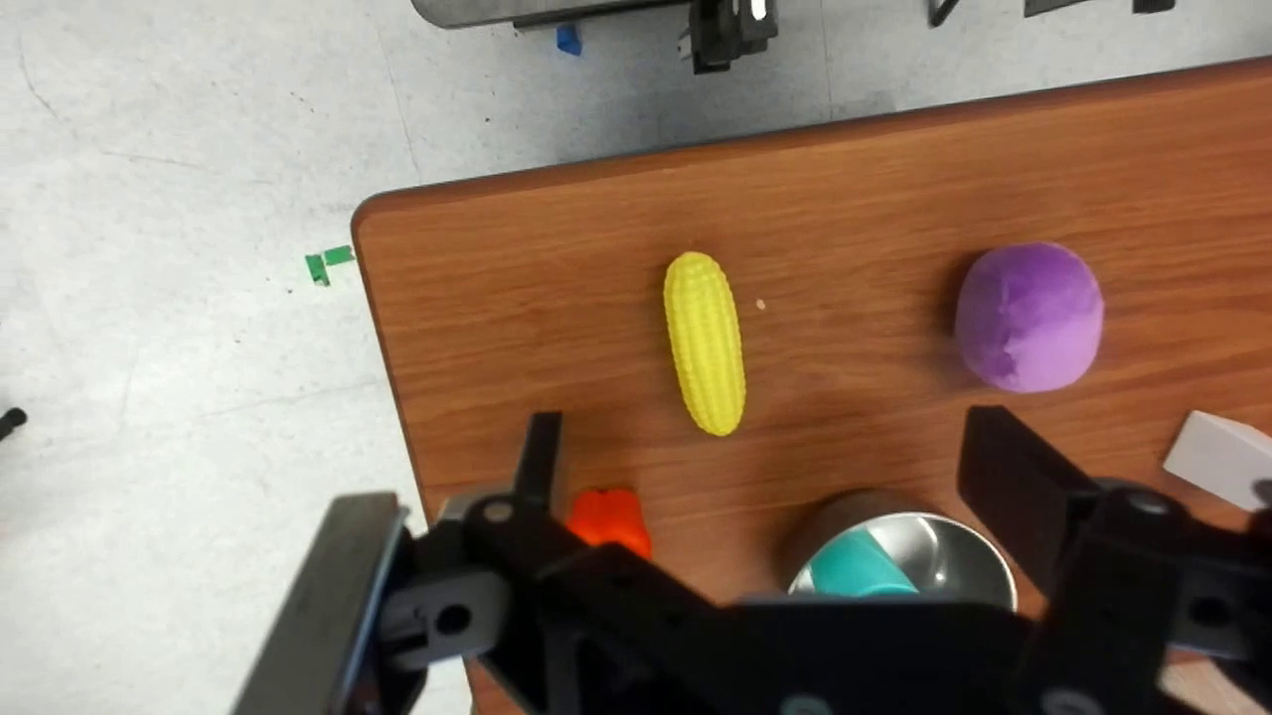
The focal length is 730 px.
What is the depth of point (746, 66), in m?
1.029
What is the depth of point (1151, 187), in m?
0.365
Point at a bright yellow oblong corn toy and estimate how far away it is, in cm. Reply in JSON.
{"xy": [700, 306], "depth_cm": 34.0}
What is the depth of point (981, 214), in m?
0.364
